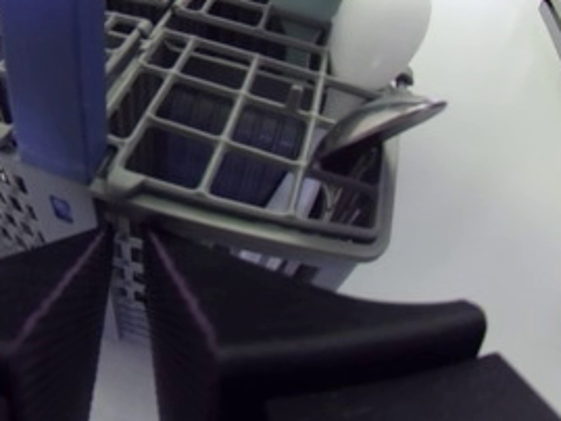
Question: In this picture, how far from the camera is the metal spoon @ (376, 128) in cm? Format: JSON
Answer: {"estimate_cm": 10.7}

Question: I'd like the distance from the camera to the spot at (386, 65). Measure in cm. Format: JSON
Answer: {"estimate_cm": 12.7}

Question: The spot at (232, 276) to the metal spoon @ (376, 128), how far in cm? Format: JSON
Answer: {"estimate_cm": 5.3}

Question: How much distance separates the camera from the spot at (36, 271) in cm? Format: JSON
Answer: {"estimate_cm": 6.6}

